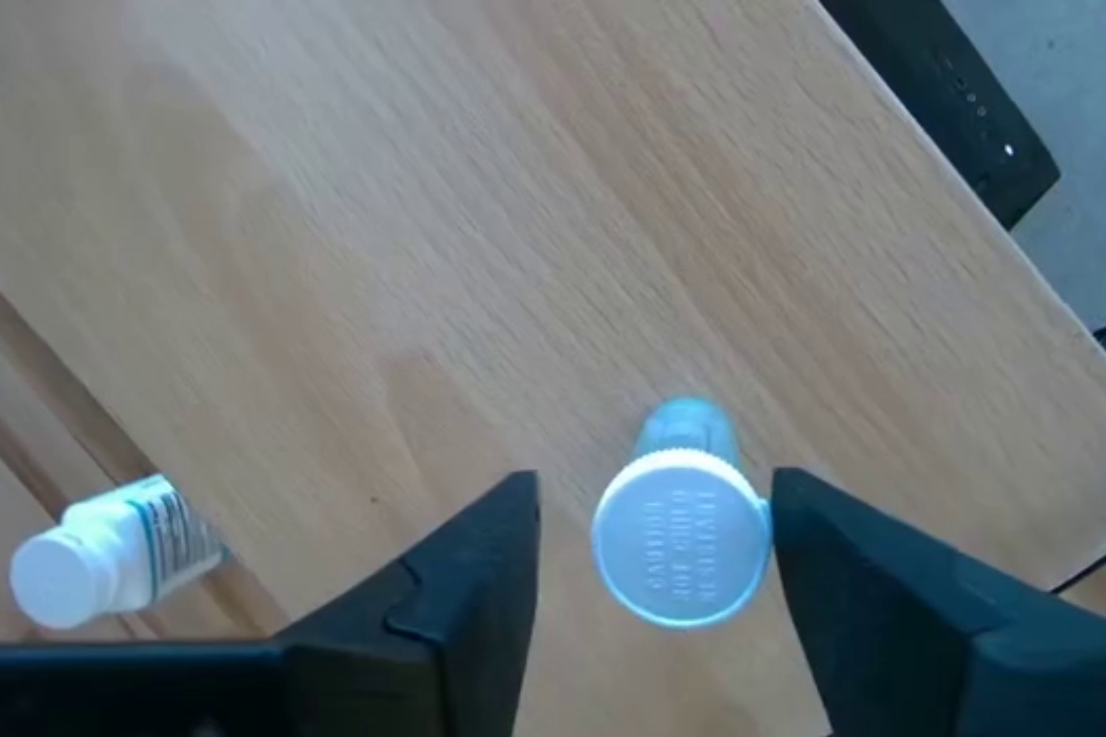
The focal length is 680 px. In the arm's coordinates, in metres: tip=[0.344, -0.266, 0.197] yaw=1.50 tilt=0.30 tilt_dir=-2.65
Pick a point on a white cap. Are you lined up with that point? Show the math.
White cap: pixel (683, 514)
Where the gripper would land: (666, 497)
Error right in the image ~ 0.003 m
Error up in the image ~ 0.000 m
Image right, in the arm's axes = (cos(yaw), sin(yaw)) = (cos(1.50), sin(1.50)) = (0.071, 0.997)
Image up, in the arm's axes = (-sin(yaw), cos(yaw)) = (-0.997, 0.071)
Move = error right * image right + error up * image up = 0.003 * (0.071, 0.997) + 0.000 * (-0.997, 0.071) = (0.000, 0.003) m
Goal = tip + move = (0.344, -0.266) + (0.000, 0.003) = (0.344, -0.263) m
Distance to move = sqrt(0.000**2 + 0.003**2) = 0.003 m
Lined up (within 0.02 m)? 0.003 < 0.02, so yes
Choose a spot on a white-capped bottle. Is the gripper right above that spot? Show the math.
White-capped bottle: pixel (131, 546)
Where the gripper would land: (666, 497)
Error right in the image ~ -0.237 m
Error up in the image ~ -0.069 m
Image right, in the arm's axes = (cos(yaw), sin(yaw)) = (cos(1.50), sin(1.50)) = (0.071, 0.997)
Image up, in the arm's axes = (-sin(yaw), cos(yaw)) = (-0.997, 0.071)
Move = error right * image right + error up * image up = -0.237 * (0.071, 0.997) + (-0.069) * (-0.997, 0.071) = (0.052, -0.241) m
Goal = tip + move = (0.344, -0.266) + (0.052, -0.241) = (0.396, -0.507) m
Distance to move = sqrt(0.052**2 + (-0.241)**2) = 0.247 m
Lined up (within 0.02 m)? 0.247 >= 0.02, so no
